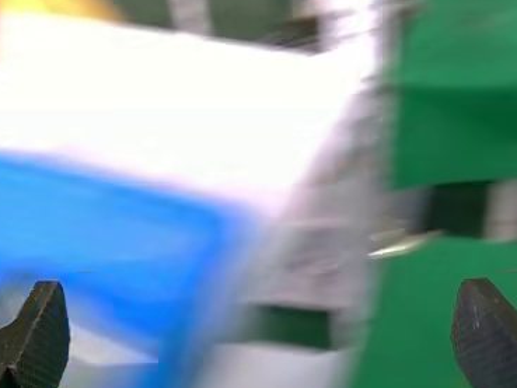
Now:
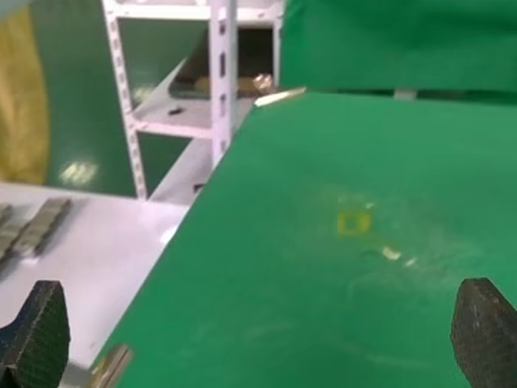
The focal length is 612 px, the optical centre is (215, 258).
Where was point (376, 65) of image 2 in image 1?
[484, 156]
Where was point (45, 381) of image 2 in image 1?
on the gripper
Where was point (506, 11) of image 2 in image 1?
out of view
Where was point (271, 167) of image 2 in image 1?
[417, 341]
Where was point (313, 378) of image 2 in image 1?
out of view
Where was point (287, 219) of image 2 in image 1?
out of view
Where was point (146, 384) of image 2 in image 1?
out of view
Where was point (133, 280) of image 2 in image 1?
out of view
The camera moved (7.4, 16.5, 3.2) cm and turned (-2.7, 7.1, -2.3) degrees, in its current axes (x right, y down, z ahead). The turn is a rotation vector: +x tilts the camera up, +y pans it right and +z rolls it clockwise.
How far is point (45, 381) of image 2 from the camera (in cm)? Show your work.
Match in image 1: it moves with the camera, so can't triangulate
Estimated depth ≈ 13.3 cm
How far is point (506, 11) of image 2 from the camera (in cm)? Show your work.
Match in image 1: out of view, so can't triangulate
Estimated depth ≈ 120.0 cm
